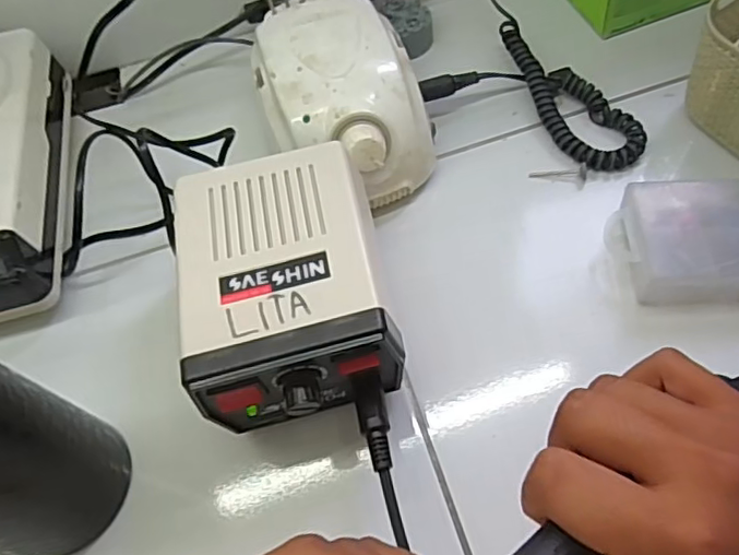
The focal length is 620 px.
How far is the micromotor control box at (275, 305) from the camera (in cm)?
34.2
